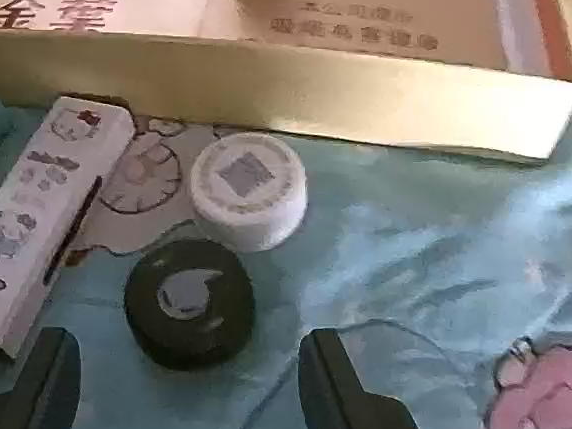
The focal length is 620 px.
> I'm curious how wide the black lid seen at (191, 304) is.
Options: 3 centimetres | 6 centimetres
3 centimetres
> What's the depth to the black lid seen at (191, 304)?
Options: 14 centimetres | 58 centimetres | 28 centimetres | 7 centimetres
14 centimetres
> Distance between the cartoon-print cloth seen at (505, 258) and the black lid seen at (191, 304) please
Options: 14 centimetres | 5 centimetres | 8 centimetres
8 centimetres
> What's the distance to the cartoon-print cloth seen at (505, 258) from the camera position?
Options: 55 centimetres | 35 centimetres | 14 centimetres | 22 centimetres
14 centimetres
